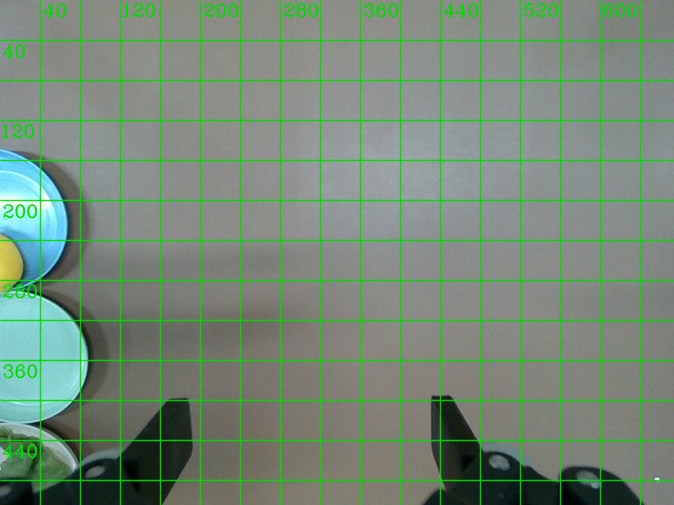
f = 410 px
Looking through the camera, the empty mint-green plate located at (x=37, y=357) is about 600 mm away.
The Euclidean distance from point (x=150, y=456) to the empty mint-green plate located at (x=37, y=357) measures 631 mm.
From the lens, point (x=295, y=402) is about 626 mm away.
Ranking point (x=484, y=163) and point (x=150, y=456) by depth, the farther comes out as point (x=484, y=163).
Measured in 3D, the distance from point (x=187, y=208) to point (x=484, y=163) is 434 mm.
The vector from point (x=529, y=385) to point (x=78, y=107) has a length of 782 mm.
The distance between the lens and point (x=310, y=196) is 589 mm.
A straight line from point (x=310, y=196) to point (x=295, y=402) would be 316 mm long.
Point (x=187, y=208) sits 587 mm from the camera.
